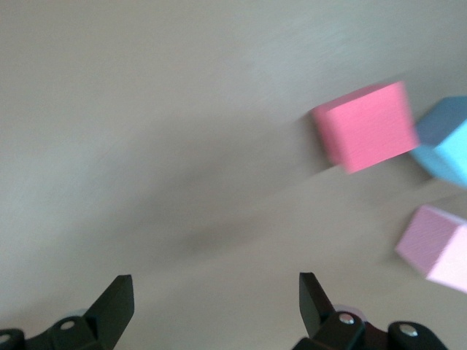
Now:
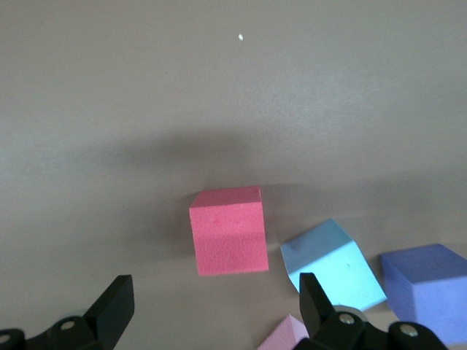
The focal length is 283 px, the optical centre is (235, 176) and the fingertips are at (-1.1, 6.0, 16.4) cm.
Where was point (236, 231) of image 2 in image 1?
[380, 117]
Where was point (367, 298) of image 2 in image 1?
out of view
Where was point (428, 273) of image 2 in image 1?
out of view
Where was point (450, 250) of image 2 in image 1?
out of view
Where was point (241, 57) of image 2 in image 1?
out of view
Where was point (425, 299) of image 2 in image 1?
out of view
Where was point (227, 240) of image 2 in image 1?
[373, 129]
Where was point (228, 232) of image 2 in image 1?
[372, 120]
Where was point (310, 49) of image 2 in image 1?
out of view
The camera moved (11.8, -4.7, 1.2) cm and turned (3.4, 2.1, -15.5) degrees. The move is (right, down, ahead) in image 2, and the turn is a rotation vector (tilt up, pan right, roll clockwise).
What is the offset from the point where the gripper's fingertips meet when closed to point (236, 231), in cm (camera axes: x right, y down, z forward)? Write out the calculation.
Match in image 1: (380, 117)
Lens distortion: small
Without the rotation = (380, 117) rotated by (-3.4, -2.1, 15.5) degrees = (374, 173)
Shift in x = 374 - 236 = 138 px
Pixels from centre = 374 - 235 = 139 px
Depth = (focal length * move right - pixels from centre * move ahead) / shift = (283 * 11.8 - 139 * 1.2) / 138 = (3339.4 - 166.8) / 138 = 3172.6 / 138 = 23.0 cm
Right of the camera = (x - centre x) * depth / focal length = (236 - 235) * 23.0 / 283 = 0.1 cm
Down from the camera = (y - centre y) * depth / focal length = (231 - 176) * 23.0 / 283 = 4.5 cm
Offset = (right, down, depth) - fingertips = (0.1, 4.5, 23.0) - (-1.1, 6.0, 16.4) = (1.2, -1.5, 6.6) cm
If I closed now, would that point be between the fingertips? no
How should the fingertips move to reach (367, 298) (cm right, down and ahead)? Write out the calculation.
Match in image 1: out of view, so can't triangulate
Depth by eye ≈ 23.3 cm
Right of the camera ≈ 11.0 cm
Down from the camera ≈ 10.2 cm
Offset = (right, down, depth) - fingertips = (11.0, 10.2, 23.3) - (-1.1, 6.0, 16.4) = (12.1, 4.2, 6.9) cm
If I closed now, would that point be between the fingertips? no
